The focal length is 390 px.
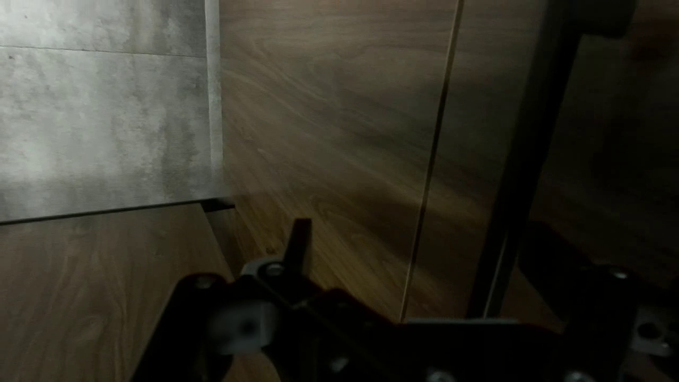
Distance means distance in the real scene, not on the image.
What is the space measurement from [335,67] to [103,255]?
47.5 cm

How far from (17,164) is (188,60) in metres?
0.35

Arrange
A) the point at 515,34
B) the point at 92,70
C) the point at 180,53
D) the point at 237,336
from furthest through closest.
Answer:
the point at 180,53 → the point at 92,70 → the point at 515,34 → the point at 237,336

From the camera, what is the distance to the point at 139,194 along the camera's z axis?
0.80m

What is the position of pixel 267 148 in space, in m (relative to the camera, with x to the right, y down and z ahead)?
(-0.097, -0.057, 0.507)

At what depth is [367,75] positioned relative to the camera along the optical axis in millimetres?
276

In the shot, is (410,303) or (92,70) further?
(92,70)

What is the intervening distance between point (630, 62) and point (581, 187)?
0.05 metres

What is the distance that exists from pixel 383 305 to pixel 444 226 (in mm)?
99

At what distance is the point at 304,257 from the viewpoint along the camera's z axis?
0.13m

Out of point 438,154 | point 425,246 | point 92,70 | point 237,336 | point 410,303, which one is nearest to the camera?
point 237,336

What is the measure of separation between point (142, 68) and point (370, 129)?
2.000 ft

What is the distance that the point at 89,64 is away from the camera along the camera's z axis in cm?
67.7

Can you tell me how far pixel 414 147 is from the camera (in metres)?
0.24

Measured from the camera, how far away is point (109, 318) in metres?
0.46

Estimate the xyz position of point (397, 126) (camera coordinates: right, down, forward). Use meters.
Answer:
(0.036, -0.043, 0.253)

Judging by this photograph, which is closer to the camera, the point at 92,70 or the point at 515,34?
the point at 515,34

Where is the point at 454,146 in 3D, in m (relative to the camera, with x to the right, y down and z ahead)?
(0.061, -0.025, 0.210)

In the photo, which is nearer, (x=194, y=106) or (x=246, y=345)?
(x=246, y=345)

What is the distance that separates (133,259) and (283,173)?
290mm

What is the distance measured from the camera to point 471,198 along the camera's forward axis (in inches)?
8.02

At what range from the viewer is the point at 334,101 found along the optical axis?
327 mm

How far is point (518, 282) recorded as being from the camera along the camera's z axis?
187 millimetres
